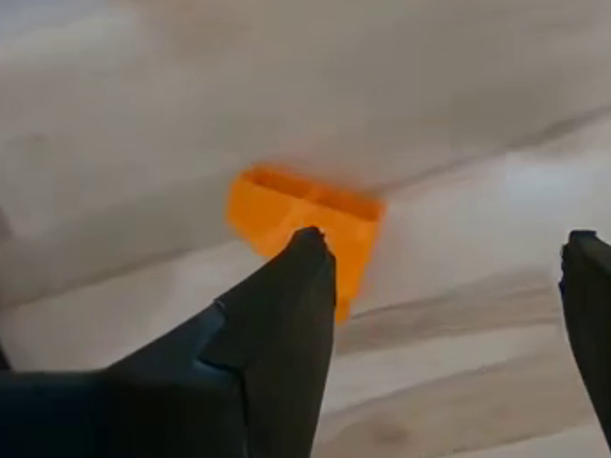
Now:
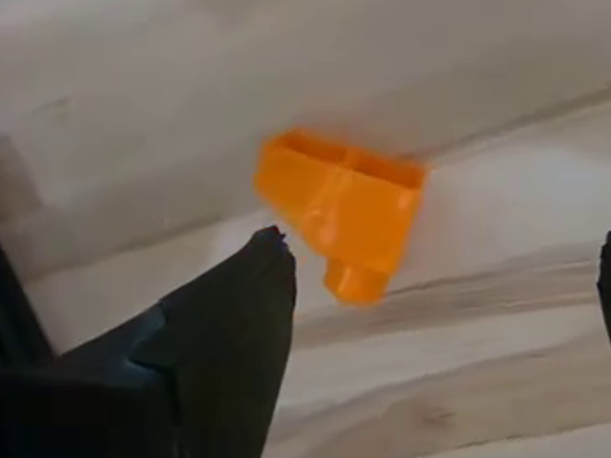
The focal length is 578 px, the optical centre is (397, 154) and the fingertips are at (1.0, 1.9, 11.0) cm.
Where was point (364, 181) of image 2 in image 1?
[328, 214]
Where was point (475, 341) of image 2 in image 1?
[426, 362]
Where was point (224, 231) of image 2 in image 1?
[190, 263]
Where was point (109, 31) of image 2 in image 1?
[84, 73]
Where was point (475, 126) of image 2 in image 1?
[424, 165]
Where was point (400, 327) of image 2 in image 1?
[359, 350]
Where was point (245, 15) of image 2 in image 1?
[215, 62]
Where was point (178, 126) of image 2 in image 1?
[149, 163]
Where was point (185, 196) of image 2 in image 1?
[155, 228]
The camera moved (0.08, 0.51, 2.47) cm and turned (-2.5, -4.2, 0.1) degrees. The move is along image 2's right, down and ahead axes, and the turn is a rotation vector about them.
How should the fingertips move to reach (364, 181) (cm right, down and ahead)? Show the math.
In image 1: (328, 214)
Lens distortion: small
Without the rotation = (328, 214) rotated by (2.5, 4.2, -0.1) degrees = (371, 188)
Disparity in x = 371 - 364 = 7 px, too small to triangulate
Depth by eye ~ 21.7 cm
Right of the camera = (x - centre x) * depth / focal length = (364 - 397) * 21.7 / 578 = -1.2 cm
Down from the camera = (y - centre y) * depth / focal length = (181 - 154) * 21.7 / 578 = 1.0 cm
From the fingertips = (right, down, depth) - fingertips = (-1.2, 1.0, 21.7) - (1.0, 1.9, 11.0) = (-2.2, -0.9, 10.7) cm
If I closed now, would that point be between the fingertips? no
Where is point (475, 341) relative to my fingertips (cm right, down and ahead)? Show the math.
In image 1: (426, 362)
Lens distortion: small
Without the rotation = (426, 362) rotated by (2.5, 4.2, -0.1) degrees = (468, 335)
Disparity in x = 468 - 475 = -7 px, too small to triangulate
Depth by eye ~ 25.8 cm
Right of the camera = (x - centre x) * depth / focal length = (475 - 397) * 25.8 / 578 = 3.5 cm
Down from the camera = (y - centre y) * depth / focal length = (341 - 154) * 25.8 / 578 = 8.3 cm
From the fingertips = (right, down, depth) - fingertips = (3.5, 8.3, 25.8) - (1.0, 1.9, 11.0) = (2.5, 6.4, 14.8) cm
If I closed now, would that point be between the fingertips? no
